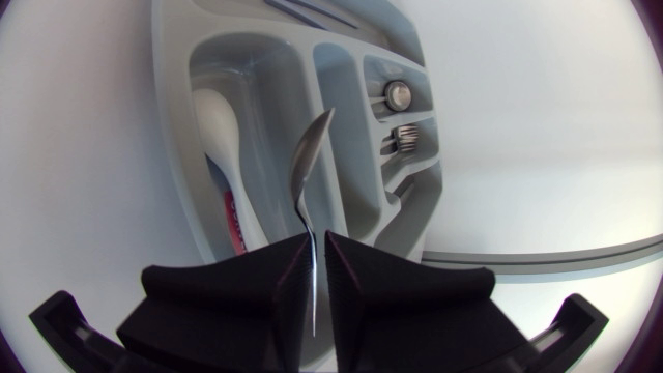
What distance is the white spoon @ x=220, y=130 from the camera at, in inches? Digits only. 4.0
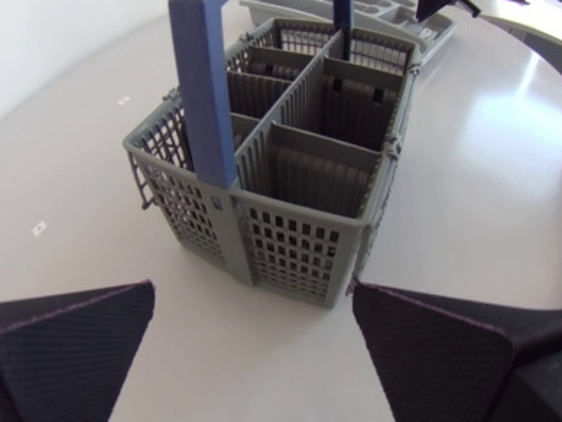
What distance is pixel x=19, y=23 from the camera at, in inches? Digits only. 15.6
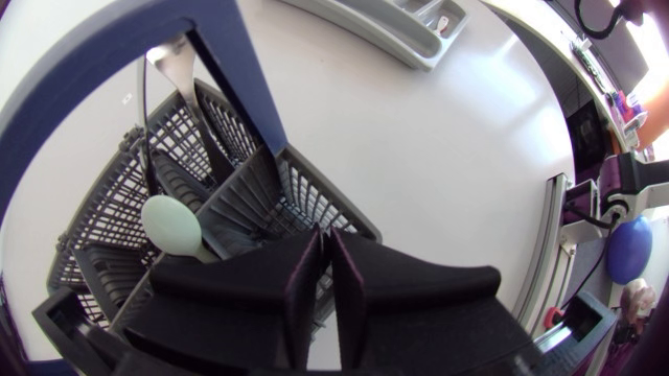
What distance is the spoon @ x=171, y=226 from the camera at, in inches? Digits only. 3.4
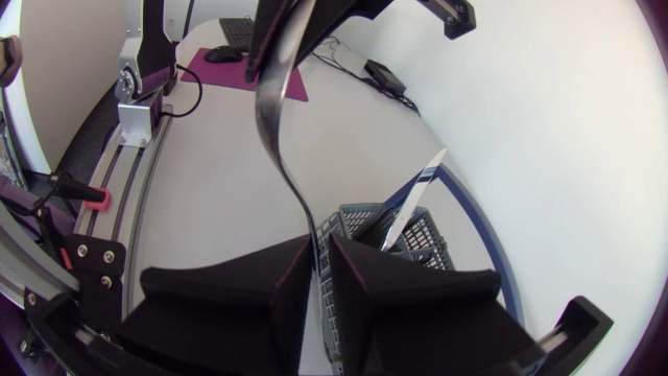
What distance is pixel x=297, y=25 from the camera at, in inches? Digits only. 2.1
